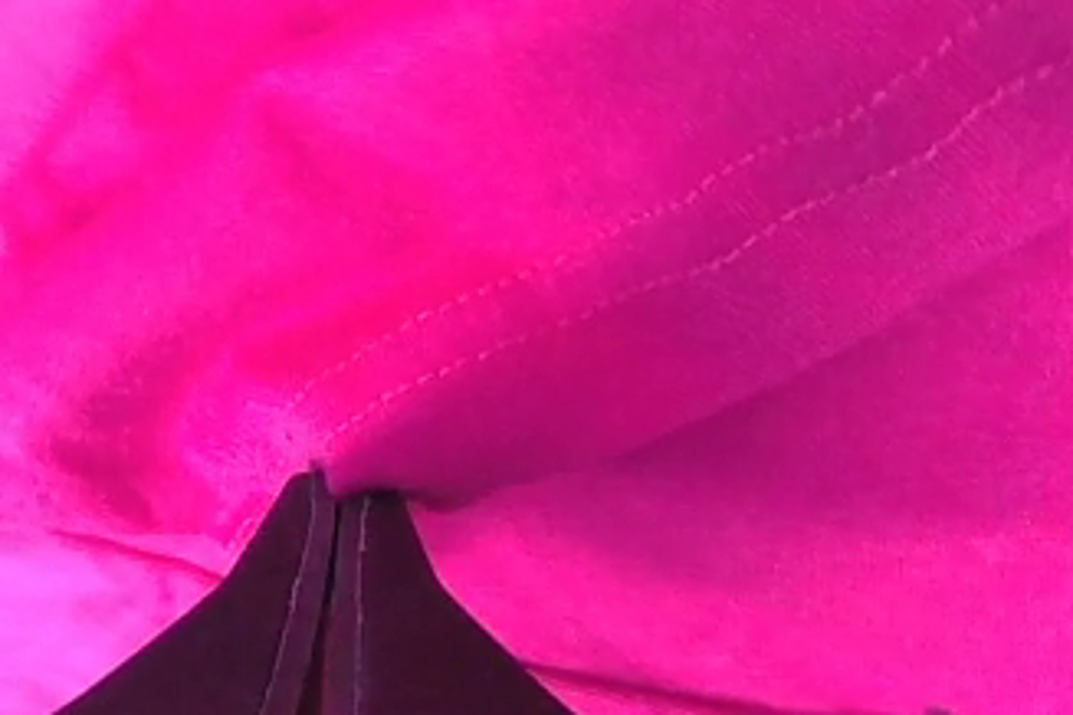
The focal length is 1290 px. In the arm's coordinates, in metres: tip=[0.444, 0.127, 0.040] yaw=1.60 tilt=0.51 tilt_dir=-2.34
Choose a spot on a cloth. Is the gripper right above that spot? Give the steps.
Cloth: at (726, 67)
Spot straight below the gripper: (386, 441)
Offset right in the picture ~ 0.037 m
Offset up in the picture ~ 0.053 m
Picture right, in the arm's axes = (cos(yaw), sin(yaw)) = (cos(1.60), sin(1.60)) = (-0.029, 1.000)
Picture up, in the arm's axes = (-sin(yaw), cos(yaw)) = (-1.000, -0.029)
Move = offset right * picture right + offset up * picture up = 0.037 * (-0.029, 1.000) + 0.053 * (-1.000, -0.029) = (-0.054, 0.035) m
Goal = tip + move = (0.444, 0.127) + (-0.054, 0.035) = (0.390, 0.162) m
Length of the move = sqrt((-0.054)**2 + 0.035**2) = 0.064 m
Lined up (within 0.02 m)? 0.064 >= 0.02, so no
